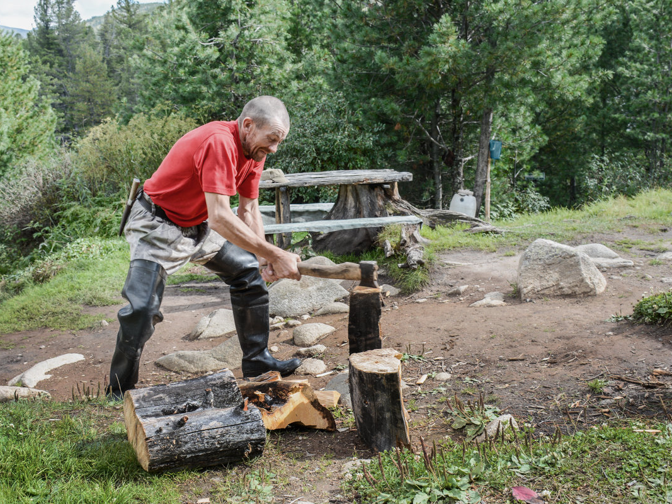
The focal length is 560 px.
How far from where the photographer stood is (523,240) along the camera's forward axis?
24.7 ft

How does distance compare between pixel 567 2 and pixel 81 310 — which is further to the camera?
pixel 567 2

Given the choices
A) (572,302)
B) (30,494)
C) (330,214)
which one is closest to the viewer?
(30,494)

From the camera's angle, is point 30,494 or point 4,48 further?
point 4,48

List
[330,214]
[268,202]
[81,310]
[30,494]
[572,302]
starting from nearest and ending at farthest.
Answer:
[30,494], [572,302], [81,310], [330,214], [268,202]

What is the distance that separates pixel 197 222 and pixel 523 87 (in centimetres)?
935

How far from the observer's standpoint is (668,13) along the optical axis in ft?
52.5

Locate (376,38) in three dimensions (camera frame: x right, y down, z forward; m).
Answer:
(0.85, -4.44, 11.59)

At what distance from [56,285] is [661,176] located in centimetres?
1580

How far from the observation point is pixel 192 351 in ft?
15.4

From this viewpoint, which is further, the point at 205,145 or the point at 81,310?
the point at 81,310

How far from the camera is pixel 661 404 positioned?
275 centimetres

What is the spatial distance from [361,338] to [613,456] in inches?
66.5

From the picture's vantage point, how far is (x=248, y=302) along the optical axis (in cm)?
392

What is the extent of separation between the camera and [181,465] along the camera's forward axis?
98.2 inches

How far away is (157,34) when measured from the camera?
18444 mm

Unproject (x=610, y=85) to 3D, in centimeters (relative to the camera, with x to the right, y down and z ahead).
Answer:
(935, -568, 1908)

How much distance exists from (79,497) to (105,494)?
10 cm

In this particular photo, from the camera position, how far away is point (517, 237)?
771 cm

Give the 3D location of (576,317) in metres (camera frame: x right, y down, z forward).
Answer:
(1.87, 0.51, 4.35)

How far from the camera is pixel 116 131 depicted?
12290mm

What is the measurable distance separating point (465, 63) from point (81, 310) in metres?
7.87

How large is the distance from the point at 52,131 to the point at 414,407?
1679cm
